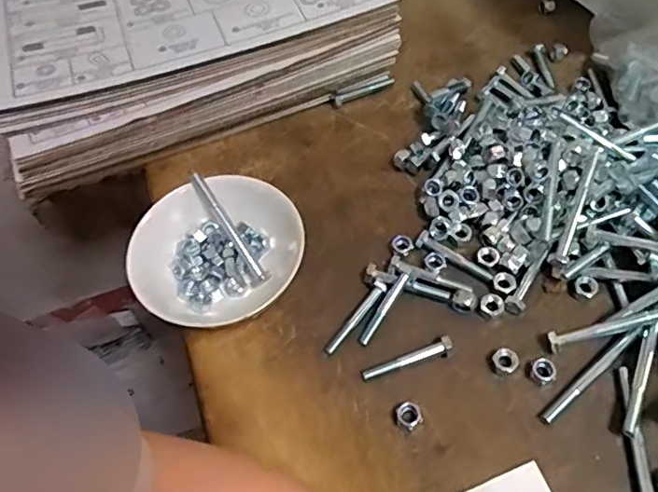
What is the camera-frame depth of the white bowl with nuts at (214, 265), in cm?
46.2
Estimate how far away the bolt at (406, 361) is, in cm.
43.0
